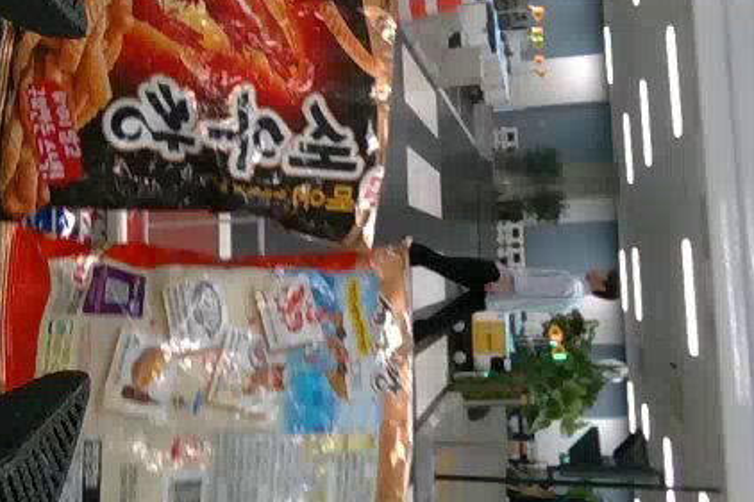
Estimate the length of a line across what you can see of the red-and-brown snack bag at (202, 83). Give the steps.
Actual span ≈ 19.5 cm
Opposite edges: (1, 68), (387, 98)
Span in the image = √((387 − 1)² + (98 − 68)²) = 387 px
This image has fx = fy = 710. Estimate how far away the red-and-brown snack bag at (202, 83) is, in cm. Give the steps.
Distance from the camera = focal length × actual span / span in the image = 710 × 19.5 / 387 = 35.8 cm
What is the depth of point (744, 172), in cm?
35.2
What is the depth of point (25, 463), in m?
0.12
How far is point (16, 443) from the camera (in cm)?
11.7
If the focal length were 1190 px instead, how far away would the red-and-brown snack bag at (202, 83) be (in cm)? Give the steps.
Distance from the camera = focal length × actual span / span in the image = 1190 × 19.5 / 387 = 60.0 cm
